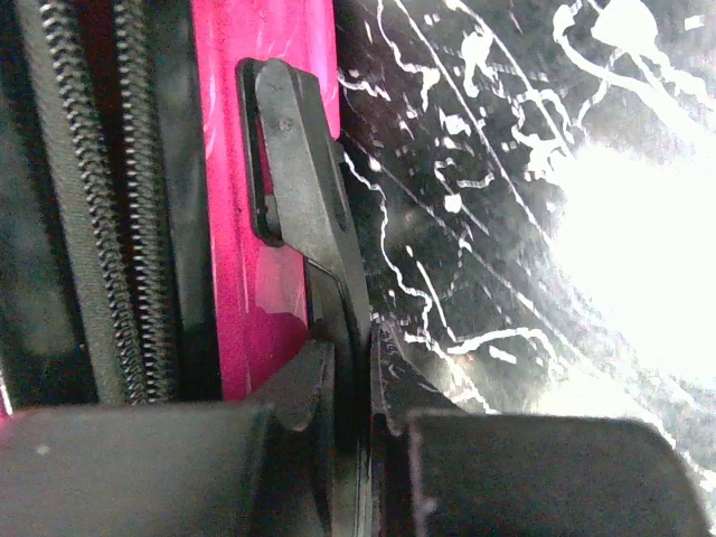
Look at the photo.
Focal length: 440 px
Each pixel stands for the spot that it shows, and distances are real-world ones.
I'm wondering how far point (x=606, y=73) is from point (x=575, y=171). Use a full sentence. The real-world distance between point (x=575, y=171) and point (x=606, y=73) is approximately 33 mm.
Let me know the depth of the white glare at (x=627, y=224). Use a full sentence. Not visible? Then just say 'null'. The white glare at (x=627, y=224) lies at roughly 153 mm from the camera.
